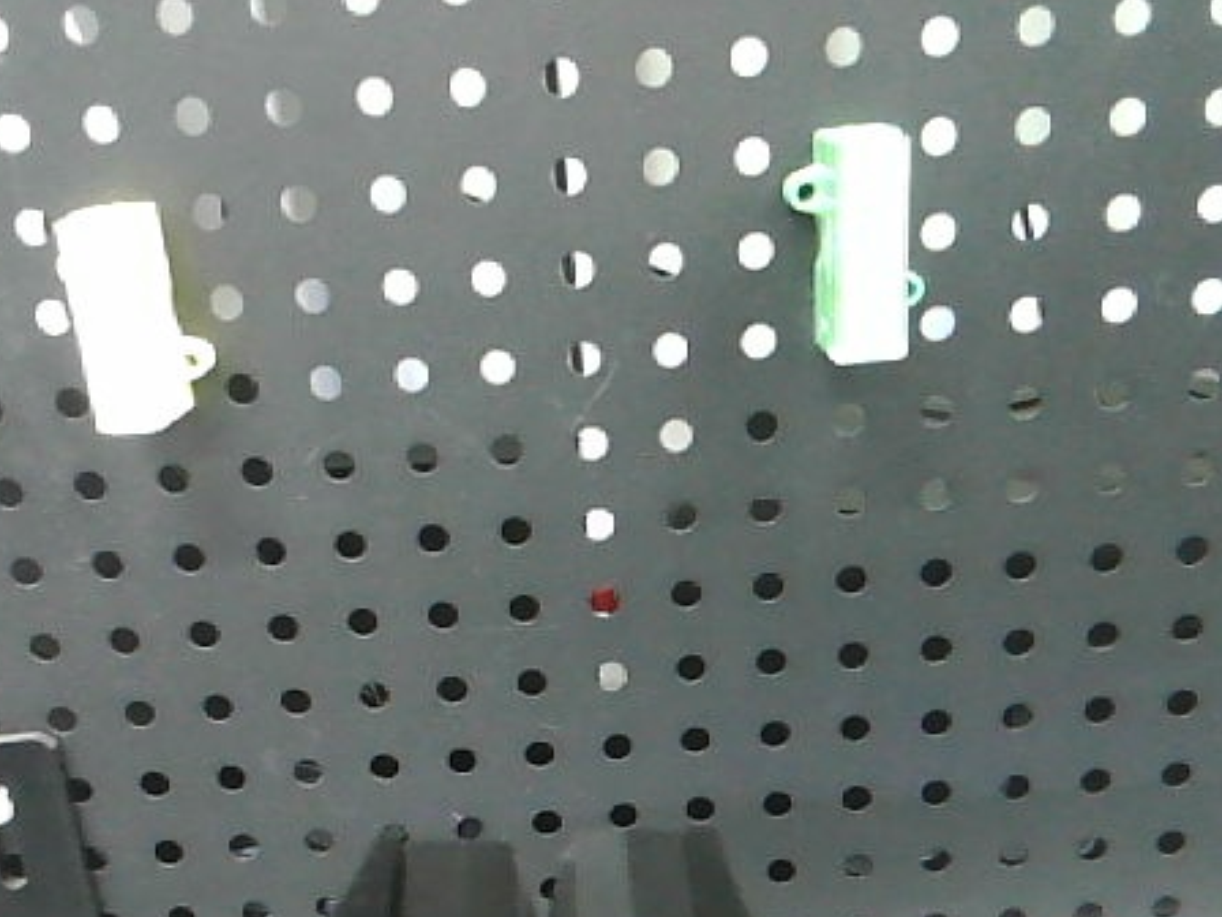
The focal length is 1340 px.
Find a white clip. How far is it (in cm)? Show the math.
Pixel: (135, 315)
Edge pixels: (108, 204), (163, 430)
Span in the image = sqrt((163 - 108)**2 + (430 - 204)**2) = 233 px
Actual span ~ 3.9 cm
Depth = focal length * actual span / span in the image = 1340 * 3.9 / 233 = 22.4 cm
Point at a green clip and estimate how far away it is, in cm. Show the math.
Pixel: (860, 241)
Edge pixels: (842, 127), (864, 361)
Span in the image = sqrt((864 - 842)**2 + (361 - 127)**2) = 235 px
Actual span ~ 3.9 cm
Depth = focal length * actual span / span in the image = 1340 * 3.9 / 235 = 22.2 cm
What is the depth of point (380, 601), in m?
0.26
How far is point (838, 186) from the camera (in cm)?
22.5
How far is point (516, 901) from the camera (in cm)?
9.9
